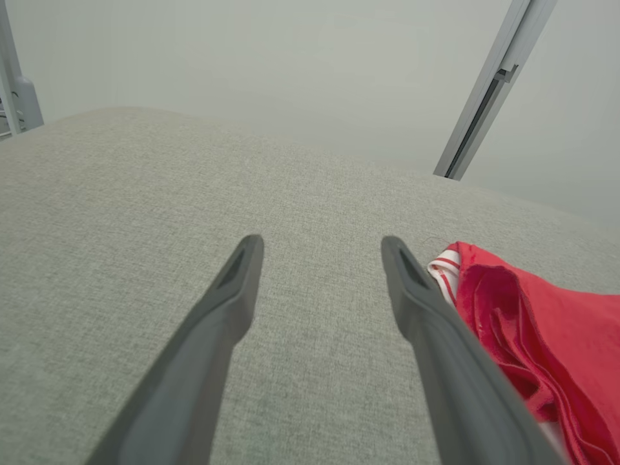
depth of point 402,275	8.3 cm.
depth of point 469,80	59.8 cm.
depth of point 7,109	79.9 cm.
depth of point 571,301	17.0 cm.
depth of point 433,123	65.9 cm.
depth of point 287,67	64.0 cm.
